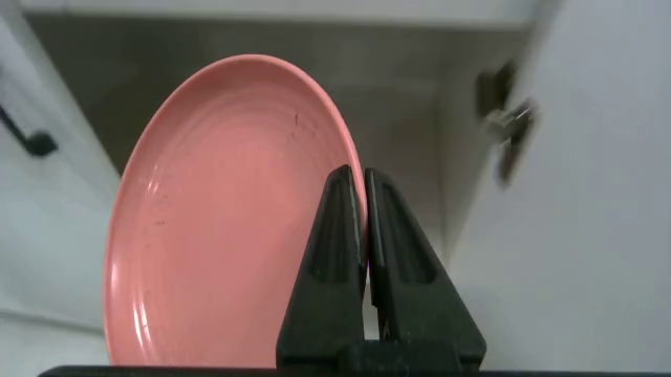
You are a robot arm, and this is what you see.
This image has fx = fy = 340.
the point at (71,187) depth estimate (m)	0.334
the point at (342,222) to the point at (203,235) dist (m)	0.105
the point at (330,142) → the point at (71,187) length (m)	0.325
the point at (203,235) distance from lens (m)	0.176
the point at (190,249) distance to camera (m)	0.178
deeper of the point at (287,263) and the point at (342,222)	point at (287,263)
estimated depth of the point at (330,142) (m)	0.134
point-to-point distance the point at (190,249)–the point at (287,263) (m)	0.064
